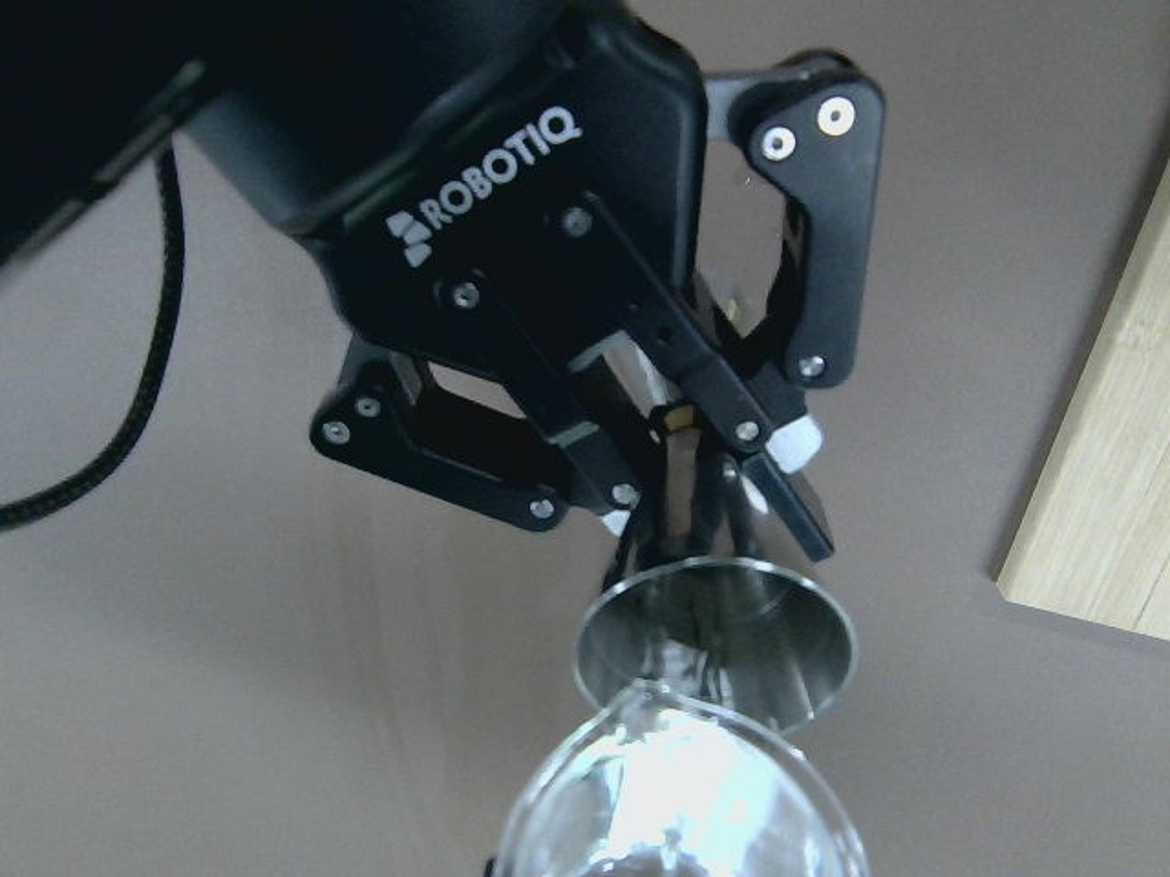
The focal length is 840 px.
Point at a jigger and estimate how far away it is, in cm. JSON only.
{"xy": [719, 631], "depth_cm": 16.7}
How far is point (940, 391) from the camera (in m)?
0.418
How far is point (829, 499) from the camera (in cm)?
44.7
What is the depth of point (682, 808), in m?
0.129
